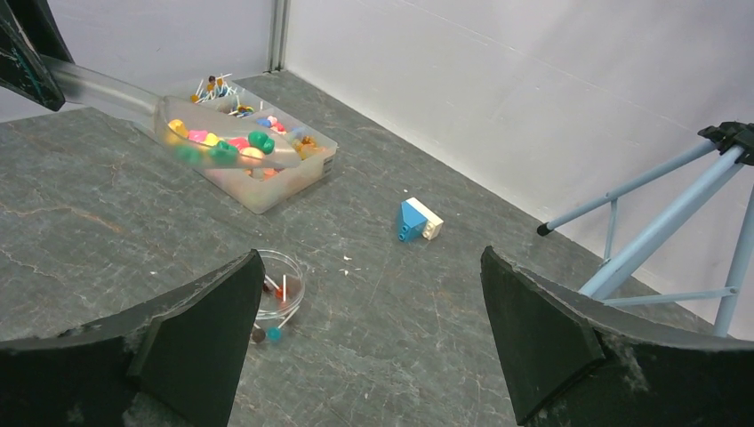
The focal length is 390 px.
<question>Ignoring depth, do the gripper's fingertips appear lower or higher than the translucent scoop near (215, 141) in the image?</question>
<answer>Lower.</answer>
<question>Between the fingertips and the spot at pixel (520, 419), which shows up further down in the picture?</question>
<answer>The spot at pixel (520, 419).</answer>
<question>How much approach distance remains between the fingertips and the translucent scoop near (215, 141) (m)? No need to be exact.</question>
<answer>~0.16 metres.</answer>
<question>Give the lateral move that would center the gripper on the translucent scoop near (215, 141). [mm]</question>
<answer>130 millimetres left.</answer>
